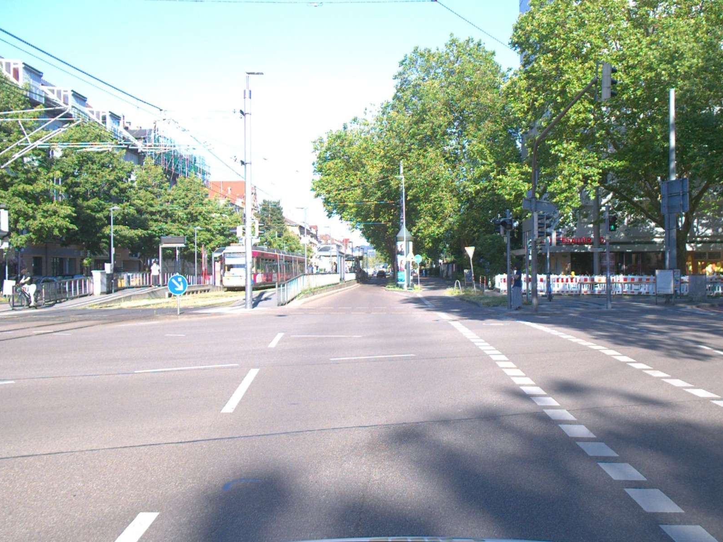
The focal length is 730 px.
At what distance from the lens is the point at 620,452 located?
5.97 metres

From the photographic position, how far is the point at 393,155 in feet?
234

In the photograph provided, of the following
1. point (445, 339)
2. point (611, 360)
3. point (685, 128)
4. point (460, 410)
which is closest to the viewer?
point (460, 410)

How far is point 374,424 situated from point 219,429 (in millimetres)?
1422

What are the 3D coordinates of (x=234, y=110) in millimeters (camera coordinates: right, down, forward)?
(-4737, -5723, 27455)

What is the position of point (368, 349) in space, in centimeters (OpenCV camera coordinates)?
(13, 129, 1252)

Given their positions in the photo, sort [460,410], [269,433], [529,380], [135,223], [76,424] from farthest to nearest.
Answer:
1. [135,223]
2. [529,380]
3. [460,410]
4. [76,424]
5. [269,433]

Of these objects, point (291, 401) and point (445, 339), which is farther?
point (445, 339)

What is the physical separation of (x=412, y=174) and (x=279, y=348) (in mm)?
52951

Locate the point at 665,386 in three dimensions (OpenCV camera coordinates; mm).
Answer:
(3813, 1378, 9019)

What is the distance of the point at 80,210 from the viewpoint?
5938cm

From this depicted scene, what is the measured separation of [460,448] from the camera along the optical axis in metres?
6.05

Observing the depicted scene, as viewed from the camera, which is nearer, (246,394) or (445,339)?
(246,394)

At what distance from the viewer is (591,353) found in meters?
11.8

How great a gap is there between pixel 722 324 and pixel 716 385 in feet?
29.6

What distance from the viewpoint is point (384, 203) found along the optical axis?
77329 mm

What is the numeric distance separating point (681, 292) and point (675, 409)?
87.9ft

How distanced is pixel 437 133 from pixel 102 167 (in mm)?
29107

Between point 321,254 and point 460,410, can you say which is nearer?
point 460,410

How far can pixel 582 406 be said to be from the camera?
774 centimetres

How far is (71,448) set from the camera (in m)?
6.07

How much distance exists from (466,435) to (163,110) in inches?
939

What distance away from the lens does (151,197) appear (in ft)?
251
